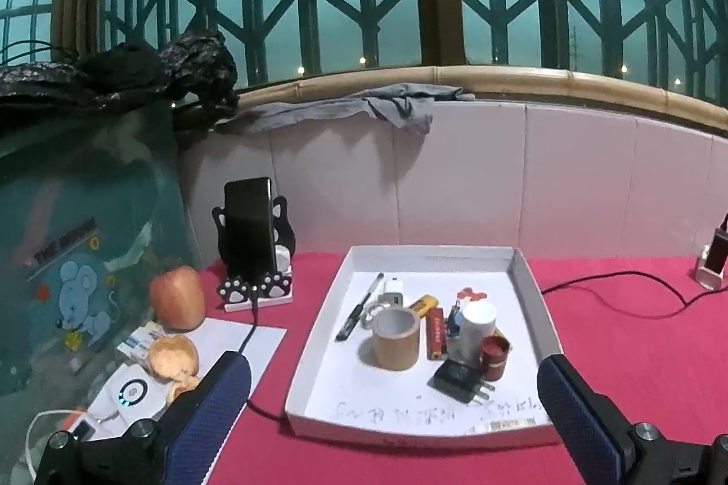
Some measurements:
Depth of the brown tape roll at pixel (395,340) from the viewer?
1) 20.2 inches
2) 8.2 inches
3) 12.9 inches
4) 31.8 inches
3)

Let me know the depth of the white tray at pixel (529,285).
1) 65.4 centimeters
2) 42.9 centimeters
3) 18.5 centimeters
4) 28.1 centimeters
2)

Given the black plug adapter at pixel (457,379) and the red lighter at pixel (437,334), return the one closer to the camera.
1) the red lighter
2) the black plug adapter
2)

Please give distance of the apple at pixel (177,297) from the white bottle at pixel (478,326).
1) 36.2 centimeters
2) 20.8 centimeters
1)

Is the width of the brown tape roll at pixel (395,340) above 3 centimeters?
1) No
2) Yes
2)

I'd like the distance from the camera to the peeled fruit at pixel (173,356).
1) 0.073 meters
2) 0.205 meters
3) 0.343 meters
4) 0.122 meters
3)

